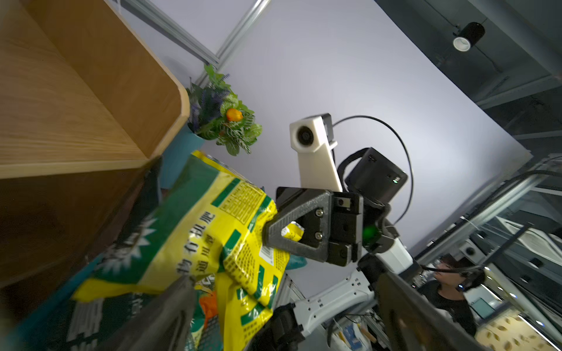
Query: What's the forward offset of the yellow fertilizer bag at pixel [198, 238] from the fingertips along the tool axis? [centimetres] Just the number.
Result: 2.9
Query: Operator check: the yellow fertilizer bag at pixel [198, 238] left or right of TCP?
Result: left
